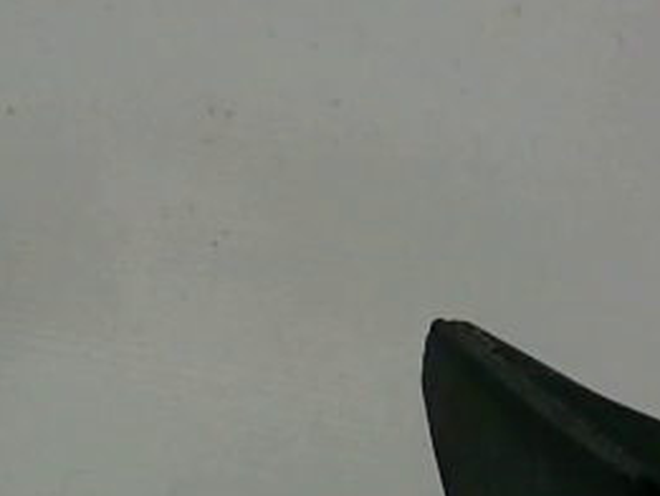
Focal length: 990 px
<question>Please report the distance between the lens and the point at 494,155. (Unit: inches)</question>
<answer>approx. 18.7 inches</answer>
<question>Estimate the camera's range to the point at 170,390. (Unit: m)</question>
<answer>approx. 0.394 meters</answer>
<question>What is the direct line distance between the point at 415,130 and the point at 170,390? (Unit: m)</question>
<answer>approx. 0.166 meters</answer>
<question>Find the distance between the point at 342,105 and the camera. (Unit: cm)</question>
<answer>approx. 44.9 centimeters</answer>
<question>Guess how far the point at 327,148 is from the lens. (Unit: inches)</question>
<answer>approx. 17.4 inches</answer>
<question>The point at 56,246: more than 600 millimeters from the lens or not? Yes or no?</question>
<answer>no</answer>
